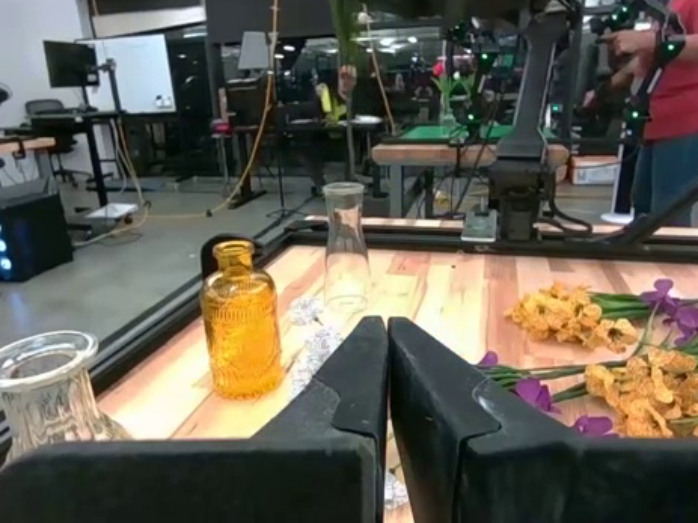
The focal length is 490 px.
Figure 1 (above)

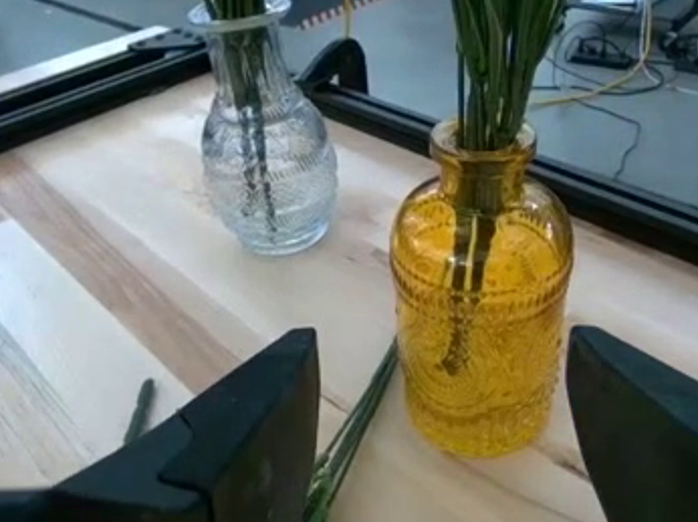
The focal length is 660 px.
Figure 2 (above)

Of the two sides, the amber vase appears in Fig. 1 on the left.
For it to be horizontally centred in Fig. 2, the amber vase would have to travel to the left.
